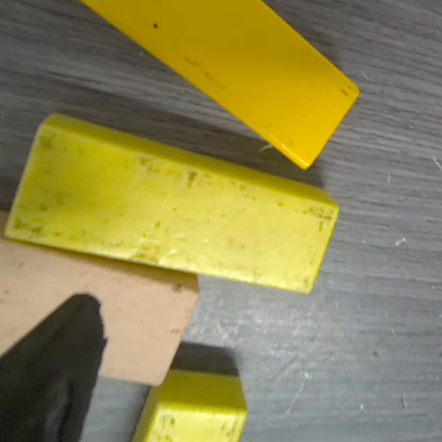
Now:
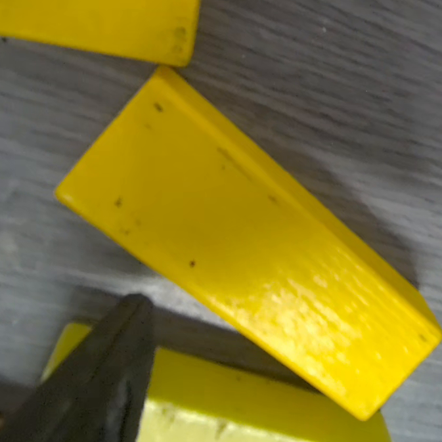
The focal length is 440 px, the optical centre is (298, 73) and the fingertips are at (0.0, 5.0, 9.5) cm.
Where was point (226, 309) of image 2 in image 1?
[186, 66]
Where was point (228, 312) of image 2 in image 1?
[187, 68]
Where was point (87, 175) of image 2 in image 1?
out of view
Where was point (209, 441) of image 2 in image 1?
[182, 186]
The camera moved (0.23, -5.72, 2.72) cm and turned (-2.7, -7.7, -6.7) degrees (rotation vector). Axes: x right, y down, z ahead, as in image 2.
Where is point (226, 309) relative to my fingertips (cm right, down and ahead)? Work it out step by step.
Match in image 1: (186, 66)
Lens distortion: small
Without the rotation = (186, 66) rotated by (2.7, 7.7, 6.7) degrees = (250, 36)
Disparity in y = 36 - 309 = -273 px
Pixels from centre = 36 - 73 = -37 px
Depth = (focal length * move down - pixels from centre * move ahead) / disparity = (440 * (-5.72) - (-37) * 2.72) / (-273) = (-2516.8 - (-100.64)) / (-273) = -2416.16 / (-273) = 8.9 cm
Right of the camera ~ -1.5 cm
Down from the camera ~ 4.5 cm
From the fingertips = (right, down, depth) - fingertips = (-1.5, 4.5, 8.9) - (0.0, 5.0, 9.5) = (-1.5, -0.5, -0.6) cm
Would the fingertips close on that exact spot? yes
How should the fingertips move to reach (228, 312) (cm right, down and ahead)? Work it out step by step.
Match in image 1: (187, 68)
Lens distortion: small
Without the rotation = (187, 68) rotated by (2.7, 7.7, 6.7) degrees = (250, 38)
Disparity in y = 38 - 312 = -274 px
Pixels from centre = 38 - 73 = -35 px
Depth = (focal length * move down - pixels from centre * move ahead) / disparity = (440 * (-5.72) - (-35) * 2.72) / (-274) = (-2516.8 - (-95.2)) / (-274) = -2421.6 / (-274) = 8.8 cm
Right of the camera ~ -1.4 cm
Down from the camera ~ 4.5 cm
From the fingertips = (right, down, depth) - fingertips = (-1.4, 4.5, 8.8) - (0.0, 5.0, 9.5) = (-1.4, -0.5, -0.7) cm
Would the fingertips close on that exact spot? yes
